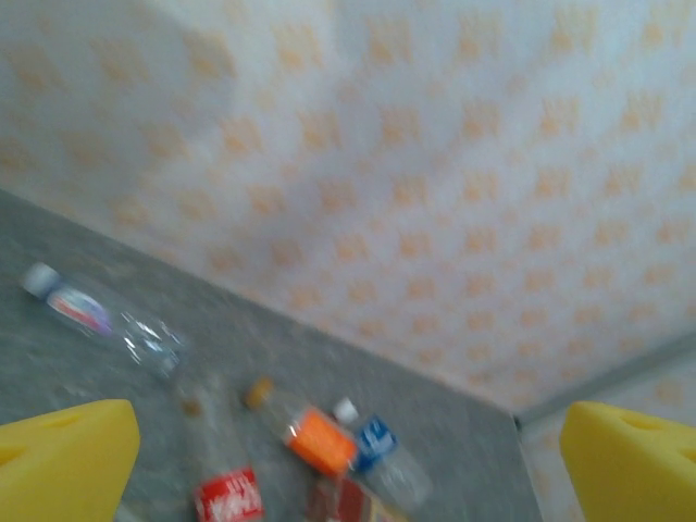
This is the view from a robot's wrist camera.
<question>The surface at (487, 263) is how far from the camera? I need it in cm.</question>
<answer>65.7</answer>
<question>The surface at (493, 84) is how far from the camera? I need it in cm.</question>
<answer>47.2</answer>
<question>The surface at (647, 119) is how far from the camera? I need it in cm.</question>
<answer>50.2</answer>
